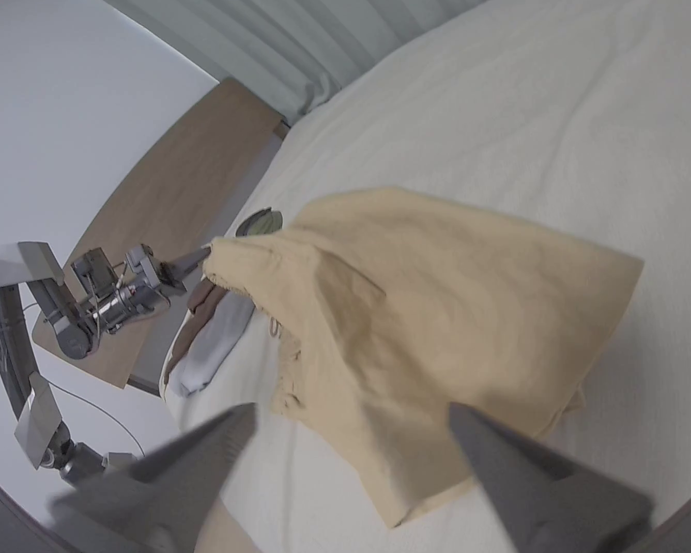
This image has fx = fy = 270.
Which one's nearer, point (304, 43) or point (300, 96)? point (304, 43)
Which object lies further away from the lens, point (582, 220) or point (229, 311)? point (229, 311)
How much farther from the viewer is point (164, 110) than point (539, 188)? 31.6in
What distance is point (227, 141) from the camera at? 44.6in
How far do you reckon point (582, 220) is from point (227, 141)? 53.7in
